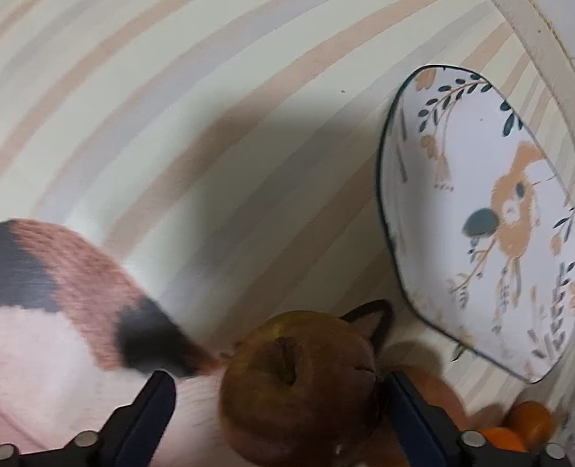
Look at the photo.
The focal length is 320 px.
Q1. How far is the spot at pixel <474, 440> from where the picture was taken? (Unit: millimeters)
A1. The spot at pixel <474, 440> sits about 59 millimeters away.

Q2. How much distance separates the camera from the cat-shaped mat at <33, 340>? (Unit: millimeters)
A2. 111 millimeters.

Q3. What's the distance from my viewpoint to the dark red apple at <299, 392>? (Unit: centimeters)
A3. 9.9 centimeters.

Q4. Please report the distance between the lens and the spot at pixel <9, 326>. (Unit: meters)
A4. Depth: 0.106 meters.

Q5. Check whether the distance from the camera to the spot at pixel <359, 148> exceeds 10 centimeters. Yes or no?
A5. yes

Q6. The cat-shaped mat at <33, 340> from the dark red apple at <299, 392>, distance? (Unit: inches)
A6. 5.1 inches or so.

